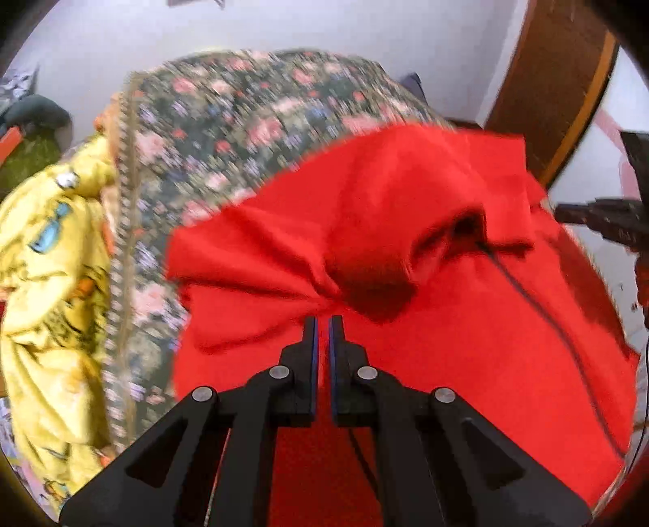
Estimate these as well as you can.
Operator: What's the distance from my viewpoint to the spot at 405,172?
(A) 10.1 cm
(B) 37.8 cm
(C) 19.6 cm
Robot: (C)
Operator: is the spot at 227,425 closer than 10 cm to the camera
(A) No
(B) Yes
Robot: (B)
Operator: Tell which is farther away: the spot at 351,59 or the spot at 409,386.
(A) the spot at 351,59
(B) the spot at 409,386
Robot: (A)
